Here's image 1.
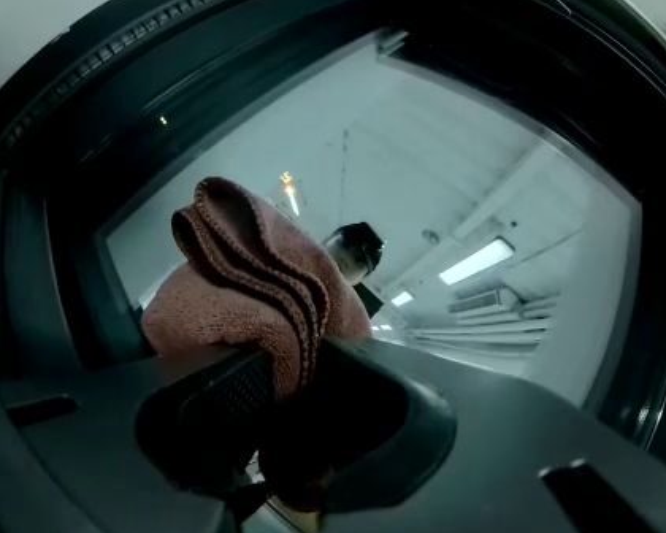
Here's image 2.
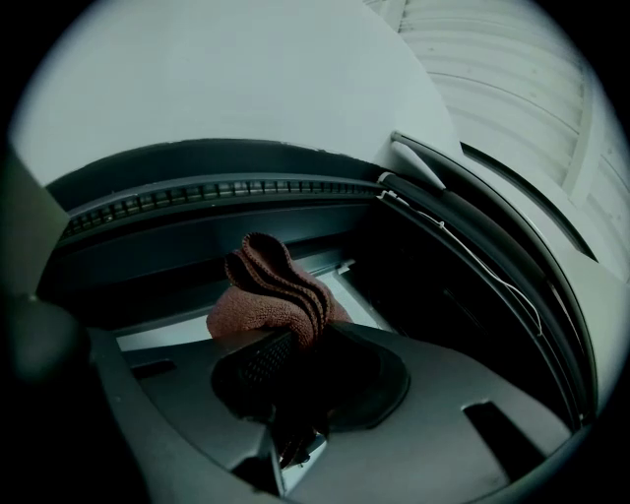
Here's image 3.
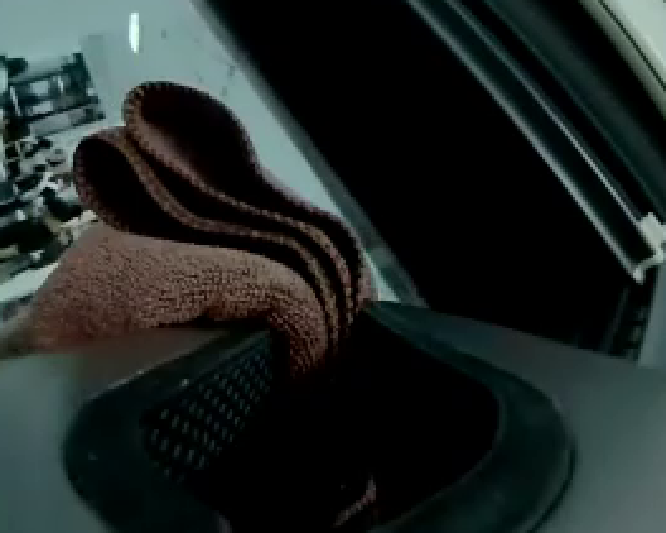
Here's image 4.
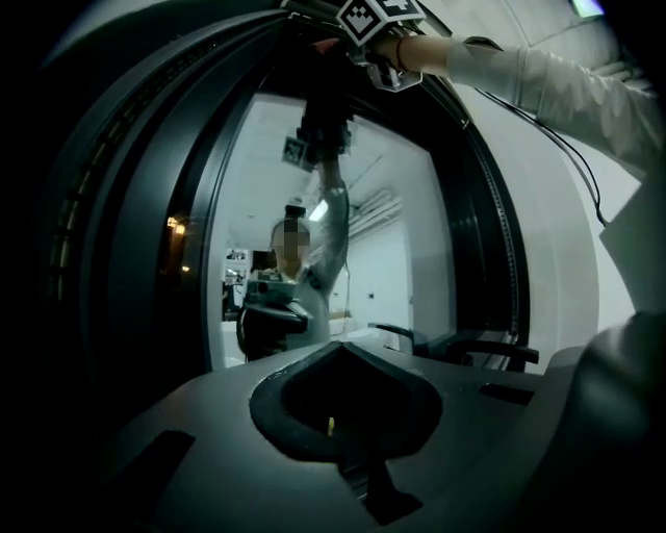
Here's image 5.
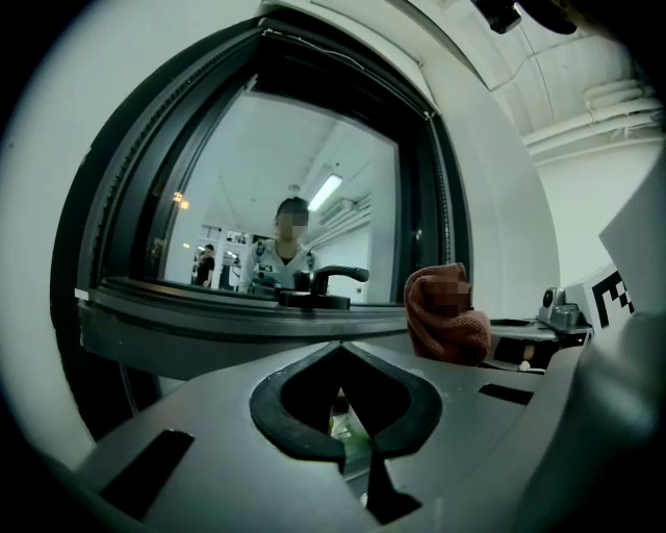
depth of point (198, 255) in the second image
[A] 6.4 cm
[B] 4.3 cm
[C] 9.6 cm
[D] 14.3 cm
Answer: [D] 14.3 cm
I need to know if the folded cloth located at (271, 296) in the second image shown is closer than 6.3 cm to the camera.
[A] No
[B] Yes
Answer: [A] No
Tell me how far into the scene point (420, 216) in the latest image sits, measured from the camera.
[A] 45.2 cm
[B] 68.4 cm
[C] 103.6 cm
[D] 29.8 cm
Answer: [A] 45.2 cm
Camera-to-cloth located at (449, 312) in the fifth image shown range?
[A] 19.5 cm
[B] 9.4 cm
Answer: [B] 9.4 cm
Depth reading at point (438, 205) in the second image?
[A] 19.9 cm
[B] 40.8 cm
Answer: [A] 19.9 cm
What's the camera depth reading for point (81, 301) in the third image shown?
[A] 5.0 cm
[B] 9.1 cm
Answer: [B] 9.1 cm
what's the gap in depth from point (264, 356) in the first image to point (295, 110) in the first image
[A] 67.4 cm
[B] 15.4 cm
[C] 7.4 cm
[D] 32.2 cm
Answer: [D] 32.2 cm
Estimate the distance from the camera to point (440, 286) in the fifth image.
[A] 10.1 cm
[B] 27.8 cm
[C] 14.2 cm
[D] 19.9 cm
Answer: [A] 10.1 cm
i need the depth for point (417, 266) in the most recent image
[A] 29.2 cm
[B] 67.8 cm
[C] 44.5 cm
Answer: [C] 44.5 cm
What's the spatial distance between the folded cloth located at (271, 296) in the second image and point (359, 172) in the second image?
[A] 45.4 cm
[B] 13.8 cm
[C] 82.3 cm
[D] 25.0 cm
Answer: [D] 25.0 cm
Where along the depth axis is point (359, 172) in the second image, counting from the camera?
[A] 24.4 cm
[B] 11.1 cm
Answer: [A] 24.4 cm
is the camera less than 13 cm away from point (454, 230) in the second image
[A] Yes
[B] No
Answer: [B] No
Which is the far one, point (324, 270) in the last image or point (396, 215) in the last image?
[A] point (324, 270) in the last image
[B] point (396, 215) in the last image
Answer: [B] point (396, 215) in the last image
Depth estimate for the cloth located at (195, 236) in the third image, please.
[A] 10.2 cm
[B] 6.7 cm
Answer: [A] 10.2 cm
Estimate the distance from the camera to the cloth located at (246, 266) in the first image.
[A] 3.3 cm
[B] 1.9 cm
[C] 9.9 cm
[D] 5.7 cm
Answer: [C] 9.9 cm
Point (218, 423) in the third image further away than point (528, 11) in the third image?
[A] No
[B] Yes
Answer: [A] No
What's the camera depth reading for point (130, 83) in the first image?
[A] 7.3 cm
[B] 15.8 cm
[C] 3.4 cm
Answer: [B] 15.8 cm
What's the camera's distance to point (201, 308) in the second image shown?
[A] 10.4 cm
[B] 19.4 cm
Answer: [B] 19.4 cm
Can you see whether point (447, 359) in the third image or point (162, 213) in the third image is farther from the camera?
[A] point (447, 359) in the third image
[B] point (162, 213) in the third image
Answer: [B] point (162, 213) in the third image
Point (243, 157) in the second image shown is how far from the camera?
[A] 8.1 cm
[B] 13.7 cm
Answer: [B] 13.7 cm
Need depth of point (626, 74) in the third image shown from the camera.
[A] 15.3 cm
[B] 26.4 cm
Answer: [A] 15.3 cm
